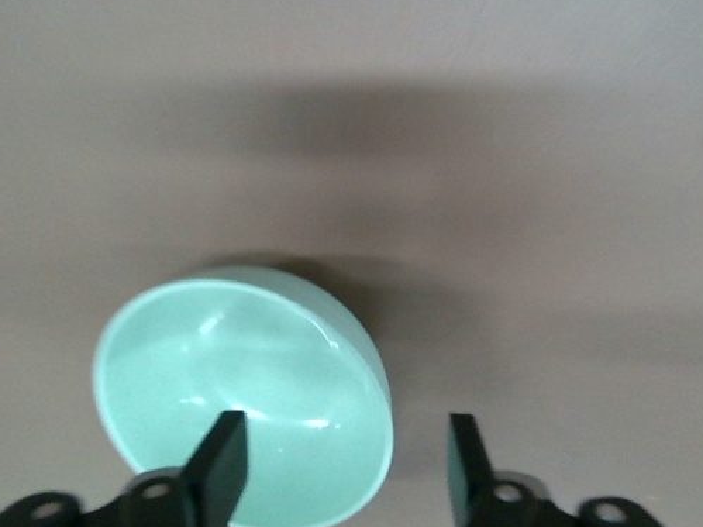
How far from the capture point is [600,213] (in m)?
0.218

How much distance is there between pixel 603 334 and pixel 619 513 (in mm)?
152

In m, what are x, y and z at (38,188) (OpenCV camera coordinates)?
(-0.151, -0.037, 0.272)

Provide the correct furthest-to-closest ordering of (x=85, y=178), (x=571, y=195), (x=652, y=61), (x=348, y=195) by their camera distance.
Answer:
(x=85, y=178) → (x=348, y=195) → (x=571, y=195) → (x=652, y=61)

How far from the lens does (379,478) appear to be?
0.218 m

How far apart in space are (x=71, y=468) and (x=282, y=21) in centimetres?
30.2

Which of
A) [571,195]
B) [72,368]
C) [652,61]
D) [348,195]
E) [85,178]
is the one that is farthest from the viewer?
[72,368]

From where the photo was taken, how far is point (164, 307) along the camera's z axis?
24.4 centimetres

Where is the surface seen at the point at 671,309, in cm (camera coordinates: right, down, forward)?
(13.9, 2.0, 22.8)

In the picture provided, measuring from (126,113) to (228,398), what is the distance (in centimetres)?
14.3

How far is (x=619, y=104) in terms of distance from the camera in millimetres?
199

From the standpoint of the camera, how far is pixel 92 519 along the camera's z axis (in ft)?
0.387

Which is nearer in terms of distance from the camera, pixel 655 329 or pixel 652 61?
pixel 652 61

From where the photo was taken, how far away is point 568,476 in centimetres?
27.7

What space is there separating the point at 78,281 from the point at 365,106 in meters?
0.179

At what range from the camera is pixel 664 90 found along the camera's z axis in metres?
0.193

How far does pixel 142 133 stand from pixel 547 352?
0.210m

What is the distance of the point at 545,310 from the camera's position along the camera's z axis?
0.791 feet

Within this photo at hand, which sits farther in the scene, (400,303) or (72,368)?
(72,368)

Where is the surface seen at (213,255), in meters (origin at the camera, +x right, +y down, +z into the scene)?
(-0.066, -0.004, 0.267)

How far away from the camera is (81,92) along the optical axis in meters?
0.246

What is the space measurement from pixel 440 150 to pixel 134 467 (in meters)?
0.187

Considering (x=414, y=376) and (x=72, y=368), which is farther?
(x=72, y=368)
